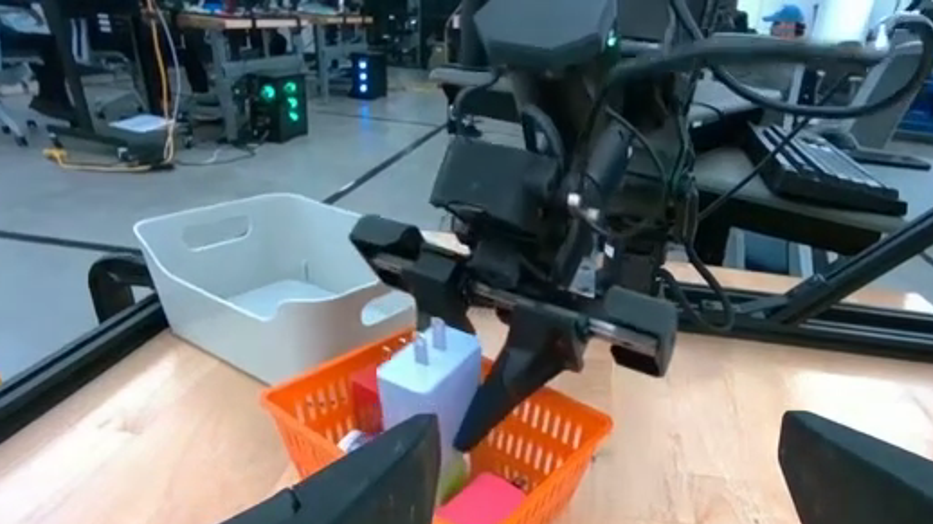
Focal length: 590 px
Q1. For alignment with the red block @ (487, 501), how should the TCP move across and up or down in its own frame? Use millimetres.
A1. It's 43 millimetres to the left and 118 millimetres down.

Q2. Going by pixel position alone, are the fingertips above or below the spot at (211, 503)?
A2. The fingertips appear above the spot at (211, 503) in the picture.

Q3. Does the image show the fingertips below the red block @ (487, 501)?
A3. No.

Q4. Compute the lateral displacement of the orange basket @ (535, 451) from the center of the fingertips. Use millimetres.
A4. Just about 21 millimetres to the left.

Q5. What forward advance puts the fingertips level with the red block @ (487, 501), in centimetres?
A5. 13.9 centimetres forward.

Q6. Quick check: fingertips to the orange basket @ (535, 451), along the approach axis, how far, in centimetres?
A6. 18.6 centimetres ahead.

